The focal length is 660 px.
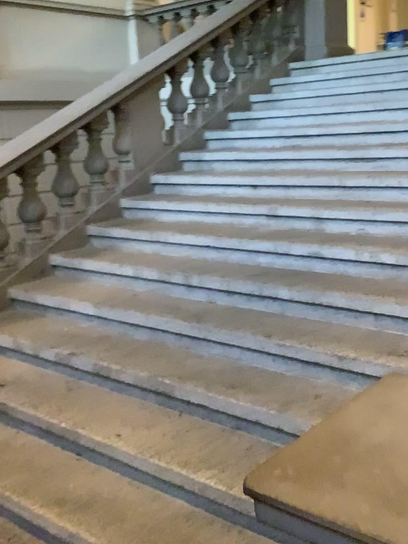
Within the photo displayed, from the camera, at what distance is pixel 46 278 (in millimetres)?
4386

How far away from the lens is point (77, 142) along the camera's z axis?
474 cm

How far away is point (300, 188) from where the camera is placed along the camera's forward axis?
14.0ft

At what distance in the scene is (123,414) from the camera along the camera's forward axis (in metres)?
3.01

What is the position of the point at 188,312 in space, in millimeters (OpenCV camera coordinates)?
(-80, 211, 3521)

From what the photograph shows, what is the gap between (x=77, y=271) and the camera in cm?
433

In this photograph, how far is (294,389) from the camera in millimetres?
2755

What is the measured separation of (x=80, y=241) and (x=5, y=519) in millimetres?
2282

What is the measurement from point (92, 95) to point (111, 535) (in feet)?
10.8

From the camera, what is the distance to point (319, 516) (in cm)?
105

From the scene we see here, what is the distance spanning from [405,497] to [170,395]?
2.04 metres

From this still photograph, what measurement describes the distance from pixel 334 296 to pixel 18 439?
1.62 meters

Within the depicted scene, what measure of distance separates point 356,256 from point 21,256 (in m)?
2.26

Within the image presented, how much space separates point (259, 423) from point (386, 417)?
1.38 metres

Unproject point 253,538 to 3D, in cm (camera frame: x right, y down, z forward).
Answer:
(17, 90, 233)

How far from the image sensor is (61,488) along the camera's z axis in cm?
276

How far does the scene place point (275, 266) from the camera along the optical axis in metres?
3.57

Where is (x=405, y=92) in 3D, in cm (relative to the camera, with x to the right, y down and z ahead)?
(152, -135, 484)
